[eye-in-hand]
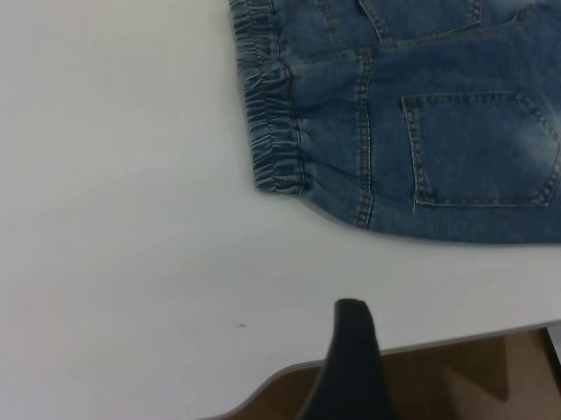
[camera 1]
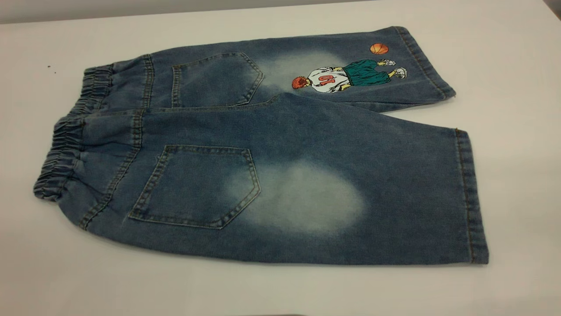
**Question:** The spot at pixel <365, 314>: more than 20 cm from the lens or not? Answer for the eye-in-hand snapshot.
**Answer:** no

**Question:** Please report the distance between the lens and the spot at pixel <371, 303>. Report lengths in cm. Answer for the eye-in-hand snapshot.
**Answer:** 39.8

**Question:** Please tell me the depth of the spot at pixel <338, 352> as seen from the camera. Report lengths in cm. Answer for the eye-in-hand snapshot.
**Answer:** 10.1

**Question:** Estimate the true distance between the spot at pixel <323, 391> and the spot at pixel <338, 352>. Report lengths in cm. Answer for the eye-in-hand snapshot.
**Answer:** 1.5

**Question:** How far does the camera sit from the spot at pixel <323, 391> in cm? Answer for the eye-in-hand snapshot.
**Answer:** 8.7

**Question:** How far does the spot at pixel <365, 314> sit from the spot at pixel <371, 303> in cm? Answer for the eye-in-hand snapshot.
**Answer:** 28.7

